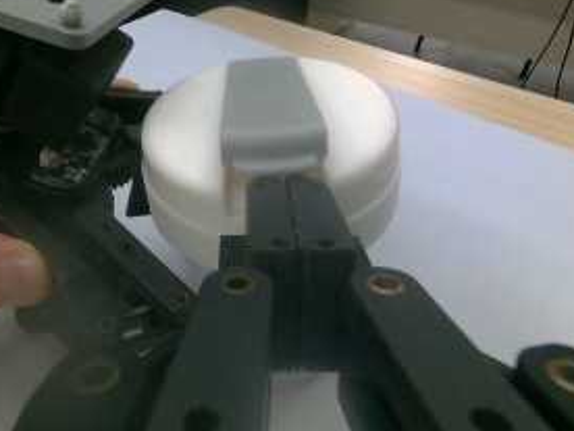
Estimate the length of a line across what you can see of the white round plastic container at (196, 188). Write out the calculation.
Physical span: about 7.1 cm
Edge pixels: (144, 178), (398, 137)
Span in the image = sqrt((398 - 144)^2 + (178 - 137)^2) = 257 px
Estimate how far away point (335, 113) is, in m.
0.12
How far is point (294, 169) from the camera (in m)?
0.10
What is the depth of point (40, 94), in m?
0.12
